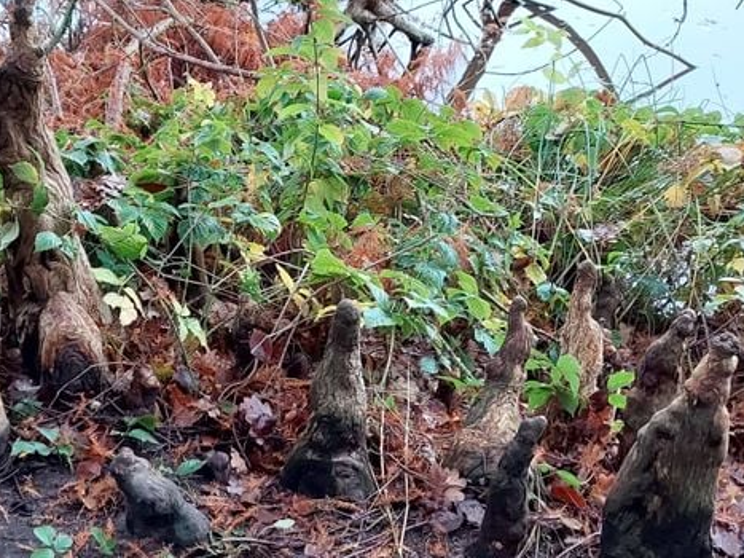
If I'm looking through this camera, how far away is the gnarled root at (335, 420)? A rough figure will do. 1.9 m.
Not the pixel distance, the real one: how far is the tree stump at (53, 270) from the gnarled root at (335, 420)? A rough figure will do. 0.6 m.
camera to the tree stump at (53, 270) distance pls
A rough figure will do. 2.1 m.
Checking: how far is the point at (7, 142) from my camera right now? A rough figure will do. 2.1 m.
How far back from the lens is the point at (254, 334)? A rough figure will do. 2.3 m.
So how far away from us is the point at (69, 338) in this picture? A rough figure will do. 2.1 m.
